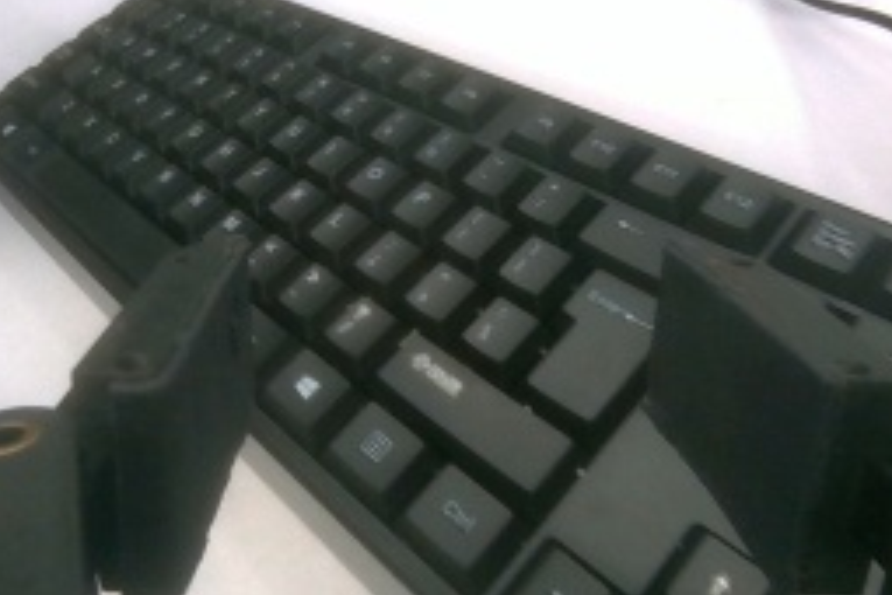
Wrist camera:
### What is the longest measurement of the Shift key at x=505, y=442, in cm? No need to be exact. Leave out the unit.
4

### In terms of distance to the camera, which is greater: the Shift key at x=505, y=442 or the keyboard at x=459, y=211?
keyboard

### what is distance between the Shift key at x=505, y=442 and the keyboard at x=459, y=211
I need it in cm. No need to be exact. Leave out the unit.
7

